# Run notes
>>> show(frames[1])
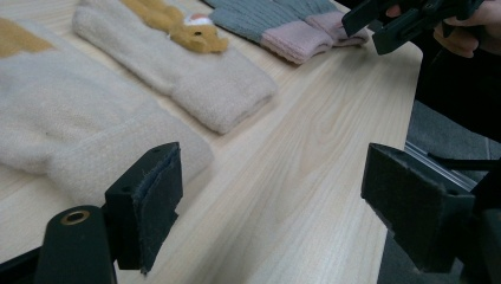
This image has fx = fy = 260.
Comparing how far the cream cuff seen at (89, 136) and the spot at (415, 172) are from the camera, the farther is the cream cuff seen at (89, 136).
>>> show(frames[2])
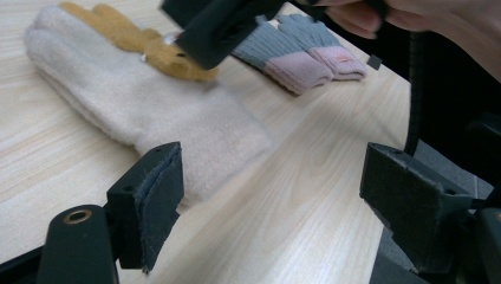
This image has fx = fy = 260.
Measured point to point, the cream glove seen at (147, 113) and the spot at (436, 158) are 157 cm apart.
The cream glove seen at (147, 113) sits 16 cm from the camera.
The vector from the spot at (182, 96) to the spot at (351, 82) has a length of 26 cm.
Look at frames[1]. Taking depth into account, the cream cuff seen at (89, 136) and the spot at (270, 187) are 11 cm apart.
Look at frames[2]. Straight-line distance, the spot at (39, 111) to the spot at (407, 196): 21 cm.
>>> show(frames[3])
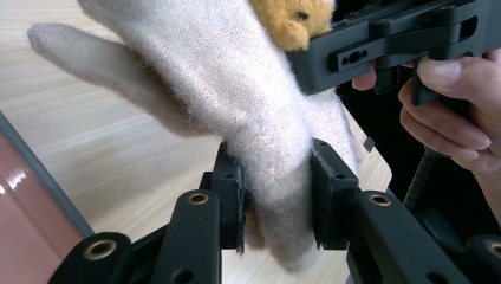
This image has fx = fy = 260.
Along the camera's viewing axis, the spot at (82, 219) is 21 cm out.
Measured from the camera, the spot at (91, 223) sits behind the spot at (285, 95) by 12 cm.
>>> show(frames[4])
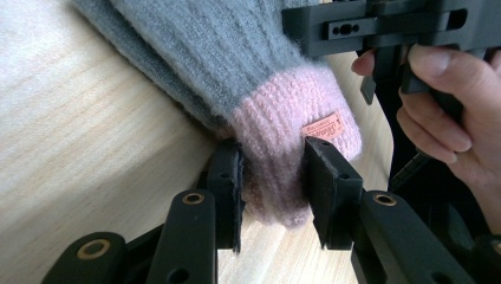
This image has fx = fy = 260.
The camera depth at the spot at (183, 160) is 10 cm.
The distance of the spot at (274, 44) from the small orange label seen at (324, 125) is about 5 cm.
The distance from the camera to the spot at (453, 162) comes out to 17 cm.
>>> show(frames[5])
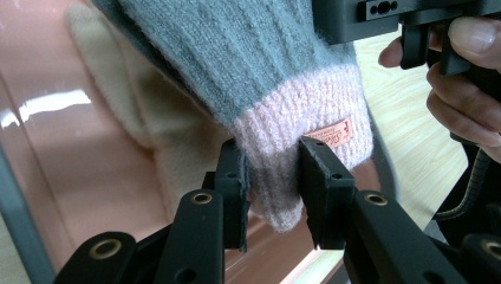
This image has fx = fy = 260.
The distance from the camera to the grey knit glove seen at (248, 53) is 9 cm.
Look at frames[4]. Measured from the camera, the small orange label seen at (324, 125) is 13 cm away.
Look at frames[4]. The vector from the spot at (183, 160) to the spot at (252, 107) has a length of 4 cm.
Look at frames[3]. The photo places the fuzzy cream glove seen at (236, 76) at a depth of 8 cm.
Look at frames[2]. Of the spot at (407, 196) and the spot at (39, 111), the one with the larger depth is the spot at (39, 111).
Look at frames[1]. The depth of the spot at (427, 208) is 7 cm.
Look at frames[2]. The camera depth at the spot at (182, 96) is 17 cm.
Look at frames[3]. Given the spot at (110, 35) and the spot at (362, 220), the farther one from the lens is the spot at (110, 35).
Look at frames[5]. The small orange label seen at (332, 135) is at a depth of 12 cm.
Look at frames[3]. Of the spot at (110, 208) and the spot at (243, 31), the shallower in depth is the spot at (243, 31).
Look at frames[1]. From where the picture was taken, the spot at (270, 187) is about 17 cm away.
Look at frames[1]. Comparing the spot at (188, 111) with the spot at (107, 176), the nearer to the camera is the spot at (107, 176).
